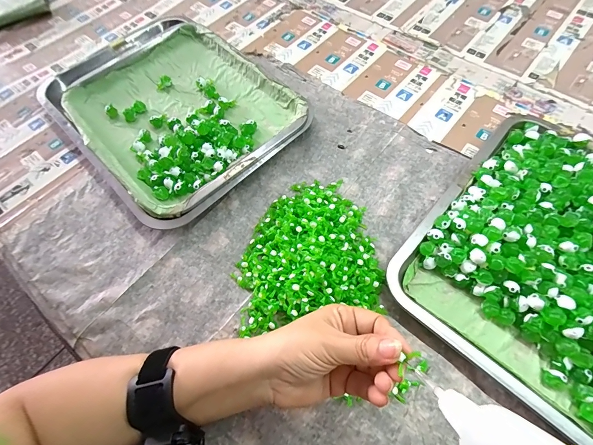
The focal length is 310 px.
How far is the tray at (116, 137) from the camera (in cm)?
43.7
